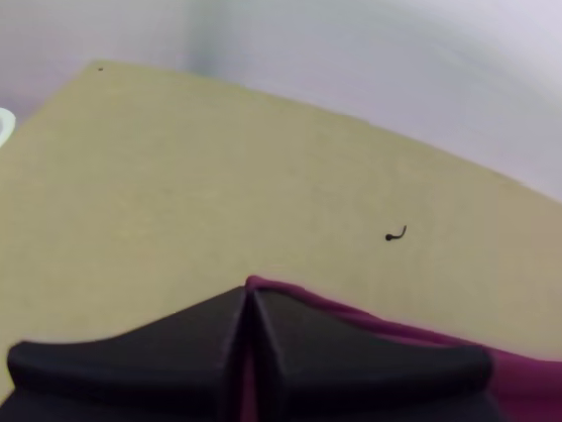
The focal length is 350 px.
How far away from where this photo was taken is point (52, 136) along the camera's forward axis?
28.2 cm

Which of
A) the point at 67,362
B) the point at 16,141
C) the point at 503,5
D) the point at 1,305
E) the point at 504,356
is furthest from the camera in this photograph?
the point at 503,5

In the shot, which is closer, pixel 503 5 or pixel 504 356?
pixel 504 356

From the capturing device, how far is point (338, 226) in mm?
291

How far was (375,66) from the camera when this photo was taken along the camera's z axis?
44.5 cm

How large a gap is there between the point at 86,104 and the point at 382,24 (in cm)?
38.2

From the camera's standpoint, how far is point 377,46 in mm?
426

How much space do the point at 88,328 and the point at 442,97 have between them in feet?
1.691

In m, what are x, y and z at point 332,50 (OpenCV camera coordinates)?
(0.074, -0.218, 0.440)

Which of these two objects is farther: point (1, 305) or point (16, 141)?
point (16, 141)

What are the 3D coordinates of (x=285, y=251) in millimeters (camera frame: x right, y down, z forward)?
(3, 31, 262)

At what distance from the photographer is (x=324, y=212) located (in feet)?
0.979

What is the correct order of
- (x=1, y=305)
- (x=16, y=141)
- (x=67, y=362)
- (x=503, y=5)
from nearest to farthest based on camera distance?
1. (x=67, y=362)
2. (x=1, y=305)
3. (x=16, y=141)
4. (x=503, y=5)

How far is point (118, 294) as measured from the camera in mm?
206

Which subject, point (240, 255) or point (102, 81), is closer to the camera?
point (240, 255)

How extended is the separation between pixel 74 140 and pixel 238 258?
0.197 metres

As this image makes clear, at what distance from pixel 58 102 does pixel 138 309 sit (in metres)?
0.266

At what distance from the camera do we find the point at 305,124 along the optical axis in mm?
380

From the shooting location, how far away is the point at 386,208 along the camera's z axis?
1.055 ft

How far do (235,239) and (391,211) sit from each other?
0.155 metres

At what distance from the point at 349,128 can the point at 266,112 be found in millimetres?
99

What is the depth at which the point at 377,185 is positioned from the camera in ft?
1.116

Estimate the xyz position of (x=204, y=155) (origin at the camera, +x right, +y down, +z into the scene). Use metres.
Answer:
(-0.070, -0.050, 0.310)
